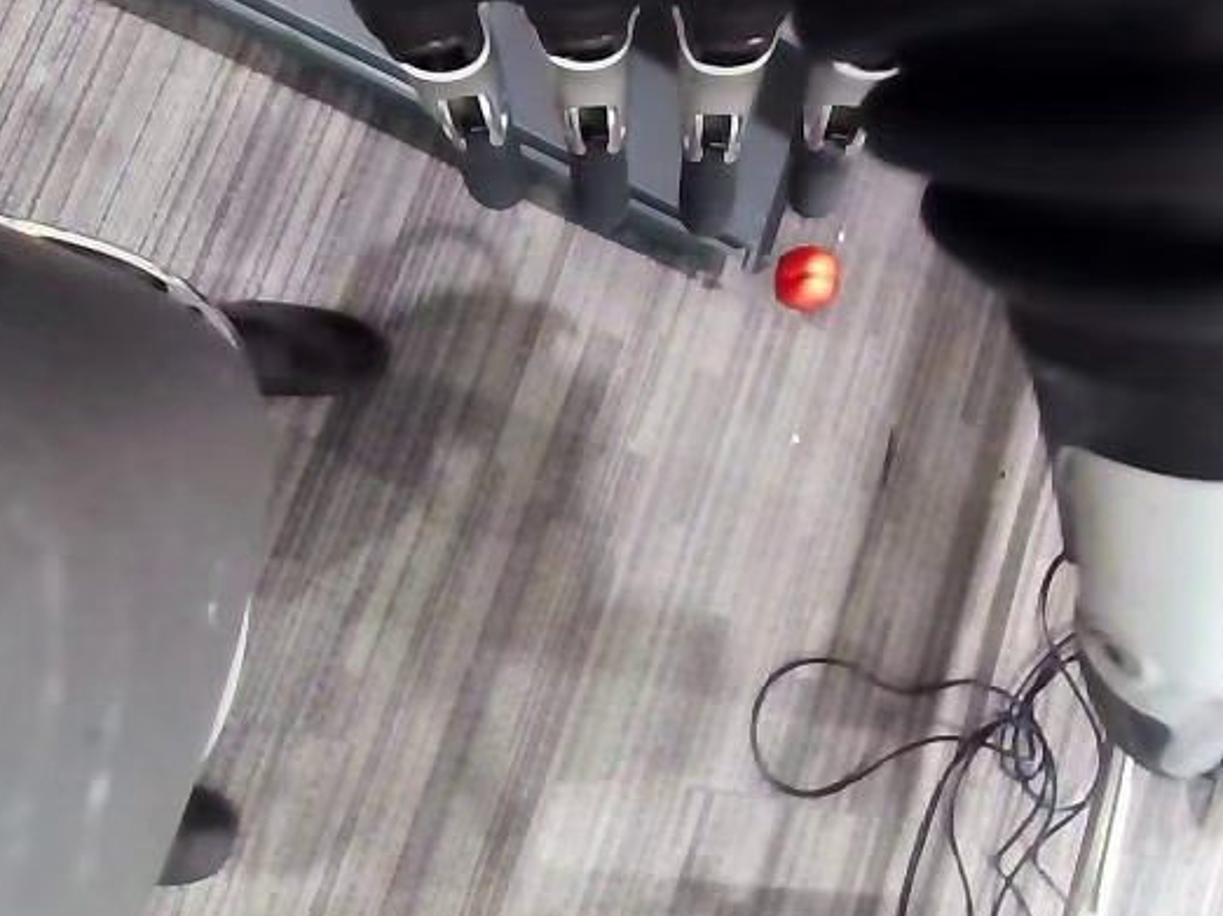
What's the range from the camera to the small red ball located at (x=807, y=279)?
Estimated at 65 centimeters.
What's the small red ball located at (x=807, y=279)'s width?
roughly 6 centimeters
